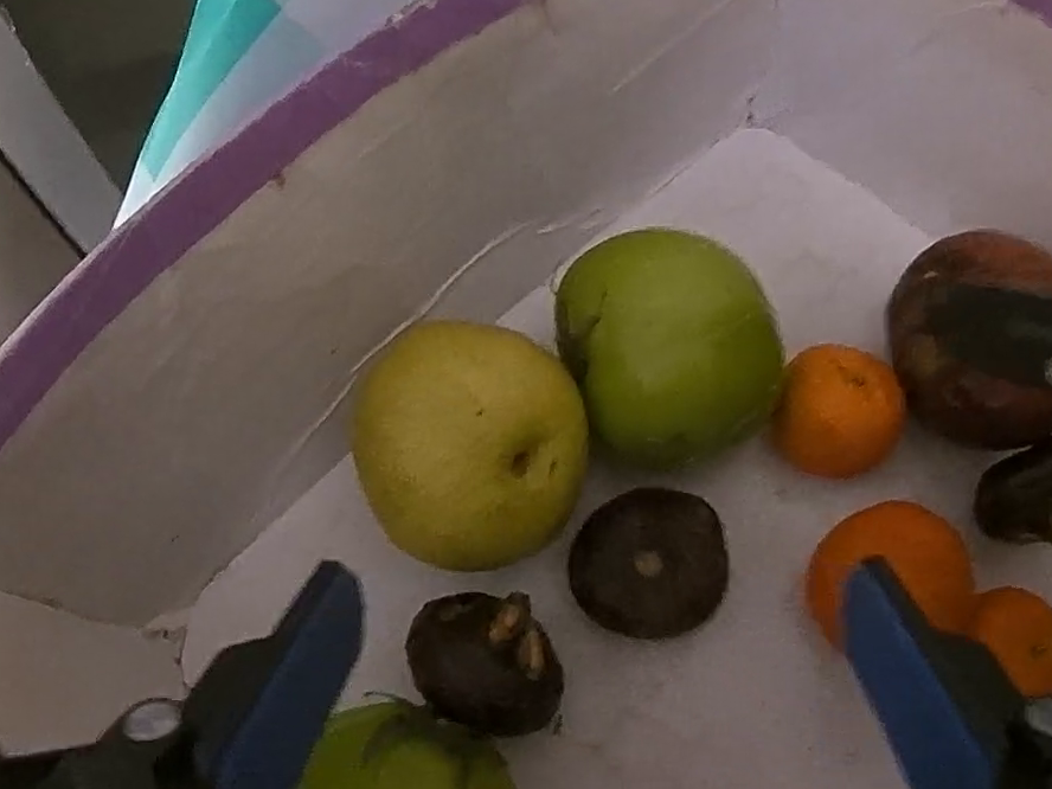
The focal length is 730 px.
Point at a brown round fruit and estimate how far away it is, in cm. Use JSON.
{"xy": [650, 556], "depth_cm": 17.7}
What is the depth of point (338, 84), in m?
0.134
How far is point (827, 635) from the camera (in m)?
0.178
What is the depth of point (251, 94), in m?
0.154
